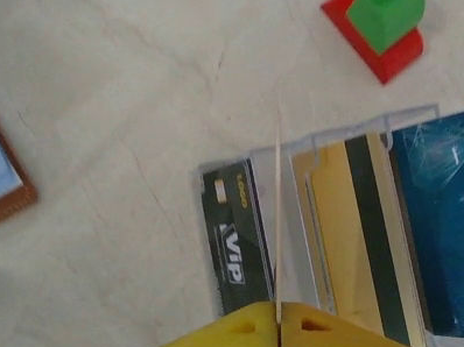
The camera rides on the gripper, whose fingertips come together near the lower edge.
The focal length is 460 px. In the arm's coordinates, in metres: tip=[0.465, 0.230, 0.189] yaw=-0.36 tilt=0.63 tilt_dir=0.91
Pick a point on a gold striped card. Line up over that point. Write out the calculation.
Gold striped card: at (353, 239)
Spot straight below the gripper: (217, 265)
Gap right in the image ≈ 0.052 m
Gap up in the image ≈ 0.014 m
Image right, in the arm's axes = (cos(yaw), sin(yaw)) = (cos(-0.36), sin(-0.36)) = (0.936, -0.352)
Image up, in the arm's axes = (-sin(yaw), cos(yaw)) = (0.352, 0.936)
Move = gap right * image right + gap up * image up = 0.052 * (0.936, -0.352) + 0.014 * (0.352, 0.936) = (0.054, -0.005) m
New position = tip + move = (0.465, 0.230) + (0.054, -0.005) = (0.519, 0.225) m
Length of the move = sqrt(0.054^2 + (-0.005)^2) = 0.054 m
Lined up before the move (within 0.02 m)? 0.054 >= 0.02, so no
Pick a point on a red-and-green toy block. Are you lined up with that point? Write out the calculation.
Red-and-green toy block: at (385, 23)
Spot straight below the gripper: (217, 265)
Gap right in the image ≈ 0.084 m
Gap up in the image ≈ 0.126 m
Image right, in the arm's axes = (cos(yaw), sin(yaw)) = (cos(-0.36), sin(-0.36)) = (0.936, -0.352)
Image up, in the arm's axes = (-sin(yaw), cos(yaw)) = (0.352, 0.936)
Move = gap right * image right + gap up * image up = 0.084 * (0.936, -0.352) + 0.126 * (0.352, 0.936) = (0.123, 0.088) m
New position = tip + move = (0.465, 0.230) + (0.123, 0.088) = (0.588, 0.318) m
Length of the move = sqrt(0.123^2 + 0.088^2) = 0.151 m
Lined up (within 0.02 m)? 0.151 >= 0.02, so no
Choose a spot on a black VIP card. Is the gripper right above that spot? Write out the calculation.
Black VIP card: at (237, 239)
Spot straight below the gripper: (217, 265)
Gap right in the image ≈ 0.008 m
Gap up in the image ≈ 0.014 m
Image right, in the arm's axes = (cos(yaw), sin(yaw)) = (cos(-0.36), sin(-0.36)) = (0.936, -0.352)
Image up, in the arm's axes = (-sin(yaw), cos(yaw)) = (0.352, 0.936)
Move = gap right * image right + gap up * image up = 0.008 * (0.936, -0.352) + 0.014 * (0.352, 0.936) = (0.012, 0.010) m
New position = tip + move = (0.465, 0.230) + (0.012, 0.010) = (0.477, 0.240) m
Length of the move = sqrt(0.012^2 + 0.010^2) = 0.016 m
Lined up (within 0.02 m)? 0.016 < 0.02, so yes
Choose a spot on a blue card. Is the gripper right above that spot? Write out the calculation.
Blue card: at (458, 227)
Spot straight below the gripper: (217, 265)
Gap right in the image ≈ 0.082 m
Gap up in the image ≈ 0.019 m
Image right, in the arm's axes = (cos(yaw), sin(yaw)) = (cos(-0.36), sin(-0.36)) = (0.936, -0.352)
Image up, in the arm's axes = (-sin(yaw), cos(yaw)) = (0.352, 0.936)
Move = gap right * image right + gap up * image up = 0.082 * (0.936, -0.352) + 0.019 * (0.352, 0.936) = (0.083, -0.011) m
New position = tip + move = (0.465, 0.230) + (0.083, -0.011) = (0.548, 0.219) m
Length of the move = sqrt(0.083^2 + (-0.011)^2) = 0.084 m
Lined up (within 0.02 m)? 0.084 >= 0.02, so no
